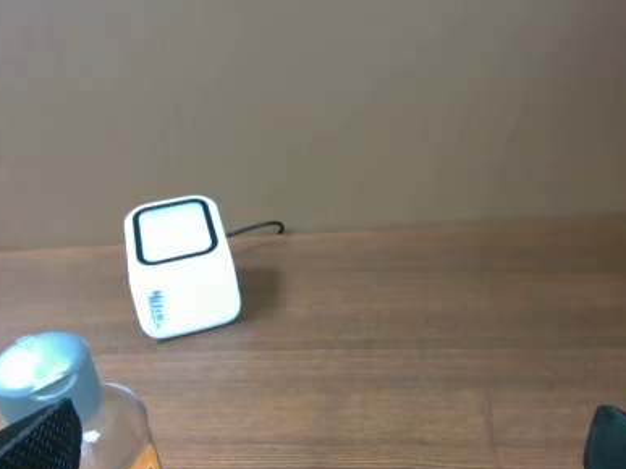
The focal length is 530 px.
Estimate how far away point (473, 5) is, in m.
0.510
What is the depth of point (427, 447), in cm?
32.8
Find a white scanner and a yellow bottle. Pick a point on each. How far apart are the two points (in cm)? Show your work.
White scanner: at (185, 290), depth ≈ 44.9 cm
Yellow bottle: at (41, 371), depth ≈ 16.8 cm
Gap in the image plane ≈ 3.3 cm
Depth gap = 44.9 - 16.8 = 28.1 cm
Total distance = √(gap in the image plane² + depth gap²) = √(3.3² + 28.1²) = 28.3 cm
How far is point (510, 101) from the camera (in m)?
0.548
